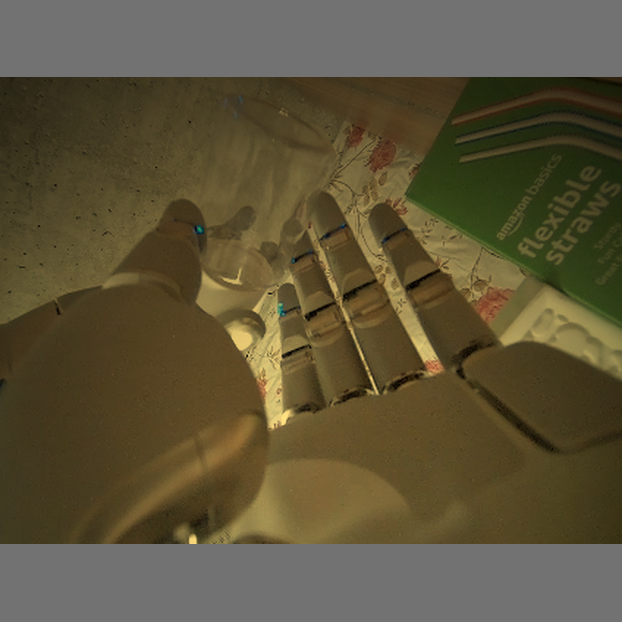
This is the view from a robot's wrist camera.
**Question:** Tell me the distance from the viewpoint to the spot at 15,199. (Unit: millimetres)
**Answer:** Around 549 millimetres.

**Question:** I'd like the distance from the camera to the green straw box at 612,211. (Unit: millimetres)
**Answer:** Around 144 millimetres.

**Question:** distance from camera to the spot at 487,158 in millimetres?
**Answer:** Around 180 millimetres.

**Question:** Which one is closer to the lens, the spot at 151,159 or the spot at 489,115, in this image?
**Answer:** The spot at 489,115.

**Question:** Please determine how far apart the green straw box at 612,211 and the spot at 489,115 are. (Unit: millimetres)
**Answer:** Around 75 millimetres.

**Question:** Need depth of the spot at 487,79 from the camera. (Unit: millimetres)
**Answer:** Around 184 millimetres.

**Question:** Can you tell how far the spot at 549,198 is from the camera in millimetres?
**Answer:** Around 160 millimetres.

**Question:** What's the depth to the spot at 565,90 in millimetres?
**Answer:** Around 158 millimetres.

